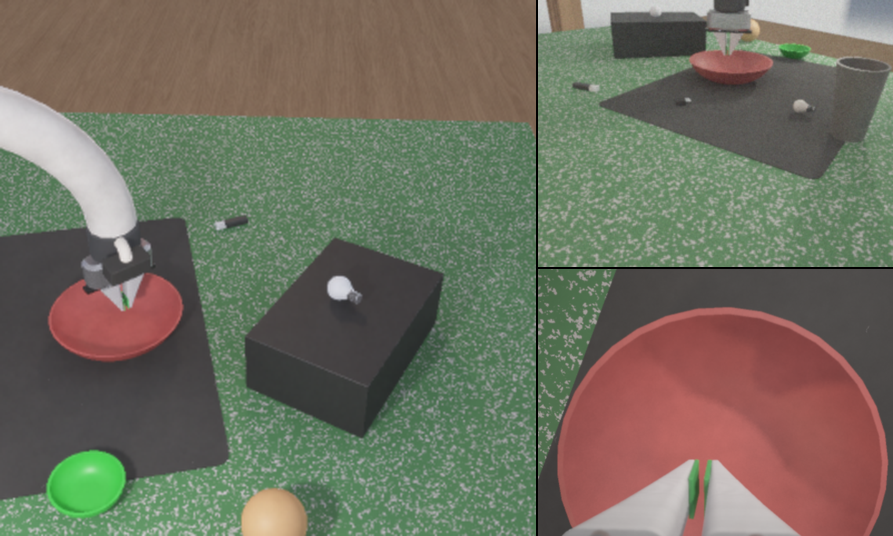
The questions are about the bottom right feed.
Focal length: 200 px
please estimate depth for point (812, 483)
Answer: 13.2 cm
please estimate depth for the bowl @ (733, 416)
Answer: 13.8 cm
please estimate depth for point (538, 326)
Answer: 13.9 cm
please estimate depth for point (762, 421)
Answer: 13.7 cm
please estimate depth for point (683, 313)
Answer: 9.4 cm
